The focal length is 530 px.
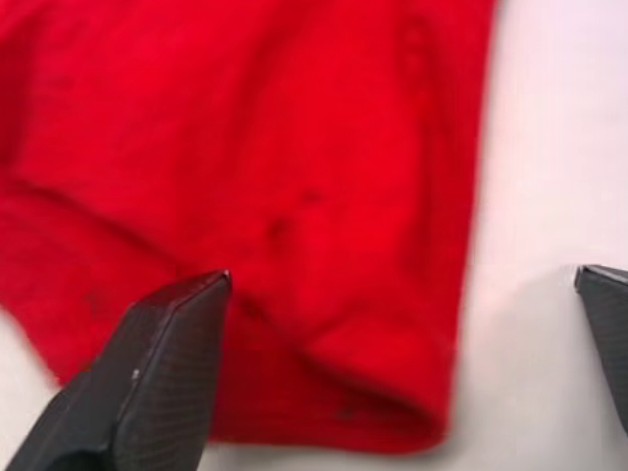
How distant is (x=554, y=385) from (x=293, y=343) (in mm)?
48

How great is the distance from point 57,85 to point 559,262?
0.121 meters

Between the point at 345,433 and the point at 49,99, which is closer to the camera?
the point at 345,433

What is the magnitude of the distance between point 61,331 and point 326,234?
0.055 meters

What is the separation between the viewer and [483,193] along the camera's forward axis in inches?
4.26

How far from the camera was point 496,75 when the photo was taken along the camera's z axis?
0.118 m

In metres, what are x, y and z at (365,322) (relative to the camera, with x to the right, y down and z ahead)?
(0.009, 0.015, 0.089)

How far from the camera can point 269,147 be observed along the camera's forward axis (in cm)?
11.2

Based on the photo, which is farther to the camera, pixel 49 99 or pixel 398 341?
pixel 49 99

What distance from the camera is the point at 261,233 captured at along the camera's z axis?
0.103 m

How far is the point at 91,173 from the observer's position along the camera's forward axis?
0.371 ft

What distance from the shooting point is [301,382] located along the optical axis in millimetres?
90

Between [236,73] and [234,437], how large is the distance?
0.077 m

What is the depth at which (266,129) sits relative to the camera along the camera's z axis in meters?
0.114

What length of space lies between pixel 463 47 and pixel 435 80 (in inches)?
0.40

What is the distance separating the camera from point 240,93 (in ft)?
0.387

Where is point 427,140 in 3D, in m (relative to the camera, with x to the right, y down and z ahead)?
(0.023, -0.019, 0.104)

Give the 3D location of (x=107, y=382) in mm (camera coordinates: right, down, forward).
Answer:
(-25, 18, 65)

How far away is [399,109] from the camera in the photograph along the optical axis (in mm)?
107

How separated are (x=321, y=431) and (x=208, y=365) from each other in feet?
0.073
